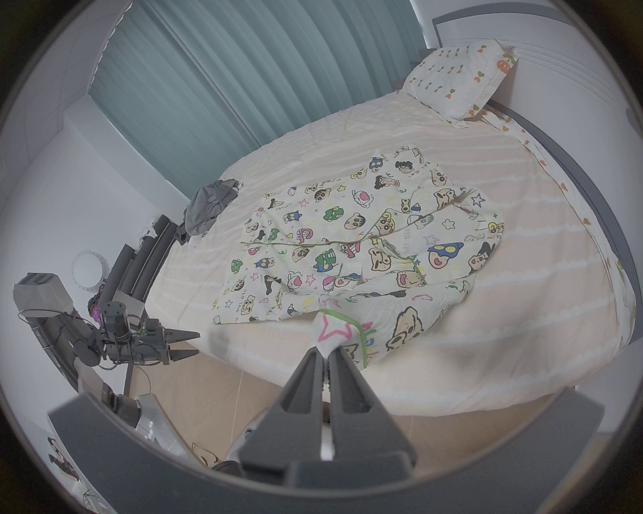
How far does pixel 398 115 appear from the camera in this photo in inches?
22.13

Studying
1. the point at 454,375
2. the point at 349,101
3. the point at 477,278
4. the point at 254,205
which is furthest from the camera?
the point at 349,101

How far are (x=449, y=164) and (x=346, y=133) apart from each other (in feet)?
1.62

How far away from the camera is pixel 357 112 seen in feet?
2.57

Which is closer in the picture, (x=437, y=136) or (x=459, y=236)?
(x=459, y=236)

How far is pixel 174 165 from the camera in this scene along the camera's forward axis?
5.524 feet

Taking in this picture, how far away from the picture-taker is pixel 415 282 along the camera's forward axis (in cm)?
21.9

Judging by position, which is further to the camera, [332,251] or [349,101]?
[349,101]

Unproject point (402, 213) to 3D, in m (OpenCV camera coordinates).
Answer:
(0.156, -0.083, 0.309)

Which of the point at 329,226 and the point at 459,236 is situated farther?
the point at 329,226

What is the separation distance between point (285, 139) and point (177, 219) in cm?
215.2

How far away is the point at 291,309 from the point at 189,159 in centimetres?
244.0

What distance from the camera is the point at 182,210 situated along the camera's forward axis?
2.14m

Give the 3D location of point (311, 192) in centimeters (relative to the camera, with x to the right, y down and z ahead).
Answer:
(-2.6, -18.5, 47.4)

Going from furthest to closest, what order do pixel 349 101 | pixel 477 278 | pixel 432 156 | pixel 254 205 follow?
pixel 349 101
pixel 254 205
pixel 432 156
pixel 477 278

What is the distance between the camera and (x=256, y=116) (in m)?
1.26

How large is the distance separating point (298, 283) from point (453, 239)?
29.1 centimetres

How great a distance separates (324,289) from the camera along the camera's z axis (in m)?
0.31

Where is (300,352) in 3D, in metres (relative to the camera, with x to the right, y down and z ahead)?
(-0.035, 0.160, 0.268)

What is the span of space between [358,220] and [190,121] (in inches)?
85.08

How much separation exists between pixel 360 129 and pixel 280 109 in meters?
1.09

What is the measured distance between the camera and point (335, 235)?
0.36 m

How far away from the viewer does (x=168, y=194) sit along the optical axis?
1928 mm
